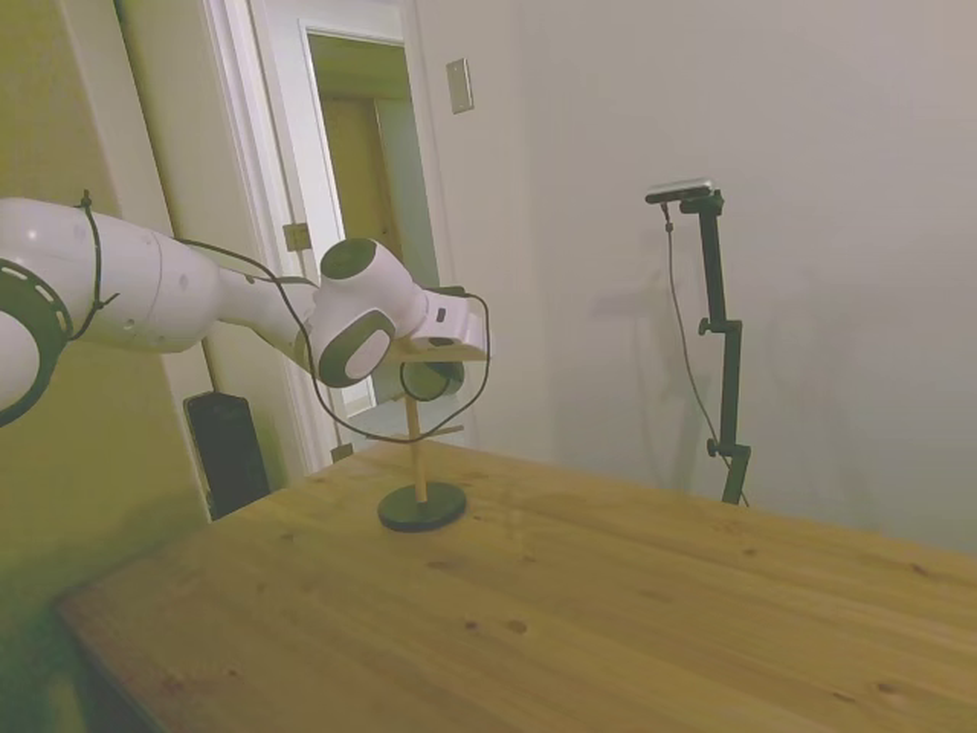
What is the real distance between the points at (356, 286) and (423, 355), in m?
0.219
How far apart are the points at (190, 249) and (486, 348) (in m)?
0.408
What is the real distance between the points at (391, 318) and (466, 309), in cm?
11.2
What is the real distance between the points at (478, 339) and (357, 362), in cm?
18.1
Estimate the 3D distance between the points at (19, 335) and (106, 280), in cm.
10.3
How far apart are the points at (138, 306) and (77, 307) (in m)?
0.043
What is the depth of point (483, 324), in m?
0.833
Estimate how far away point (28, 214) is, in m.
0.432
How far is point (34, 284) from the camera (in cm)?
40.4
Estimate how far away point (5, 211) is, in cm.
43.0
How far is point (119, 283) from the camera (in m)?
0.470
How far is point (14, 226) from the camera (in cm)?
42.5
